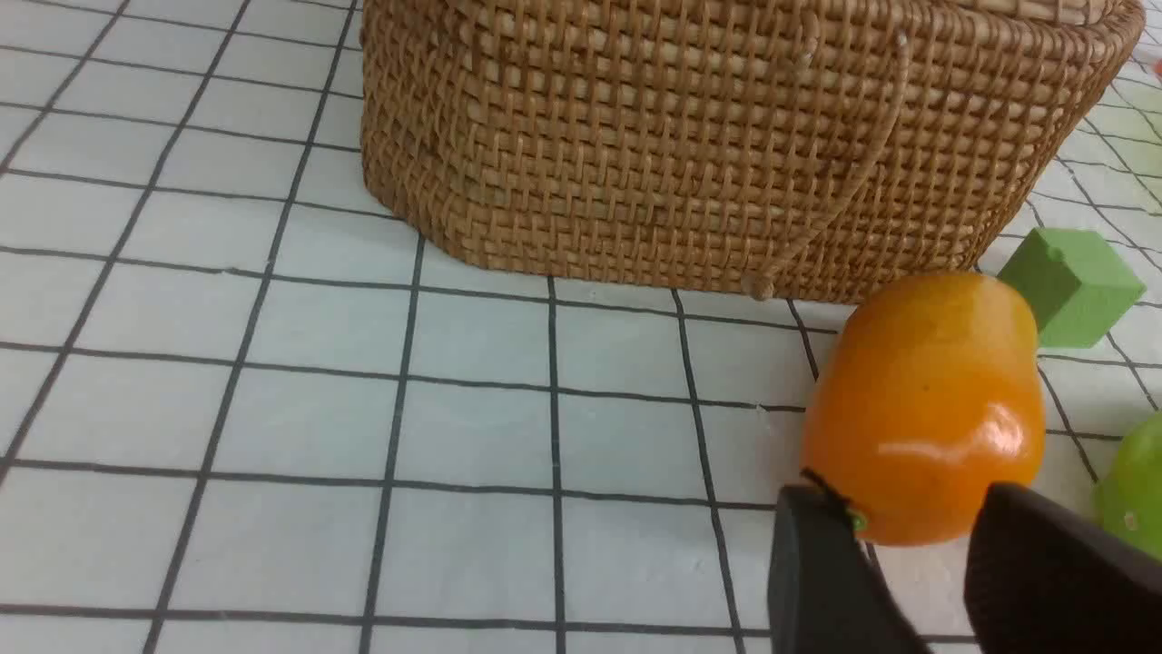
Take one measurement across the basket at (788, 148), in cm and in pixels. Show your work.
Real size: about 25.2 cm
Edge pixels: (362, 150), (1056, 150)
Apparent size = 1056 - 362 = 694 px
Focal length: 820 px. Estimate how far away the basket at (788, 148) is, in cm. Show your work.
Distance = focal length * real size / apparent size = 820 * 25.2 / 694 = 29.8 cm
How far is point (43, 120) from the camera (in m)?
0.320
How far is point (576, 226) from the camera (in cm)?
29.9
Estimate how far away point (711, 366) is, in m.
0.297
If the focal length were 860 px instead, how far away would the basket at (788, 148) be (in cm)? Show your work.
Distance = focal length * real size / apparent size = 860 * 25.2 / 694 = 31.2 cm
